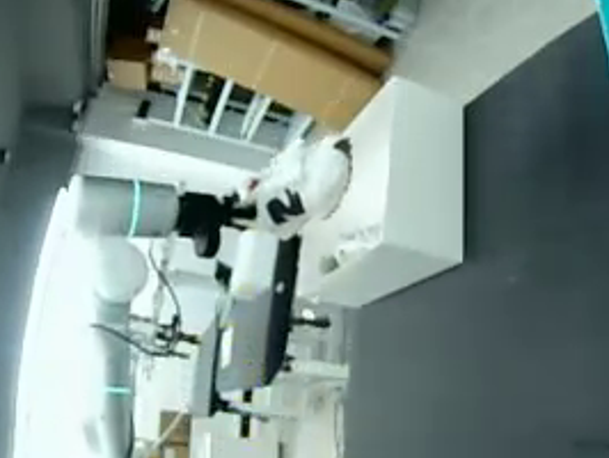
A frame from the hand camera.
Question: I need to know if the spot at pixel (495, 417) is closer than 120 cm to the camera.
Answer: Yep

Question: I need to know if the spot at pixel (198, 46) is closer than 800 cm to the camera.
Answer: Yep

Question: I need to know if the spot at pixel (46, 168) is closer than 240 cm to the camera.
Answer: Nope

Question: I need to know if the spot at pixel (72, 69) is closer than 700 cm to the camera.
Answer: Yep

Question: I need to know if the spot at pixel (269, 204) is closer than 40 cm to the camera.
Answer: Nope

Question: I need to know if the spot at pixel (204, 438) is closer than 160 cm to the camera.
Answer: Nope

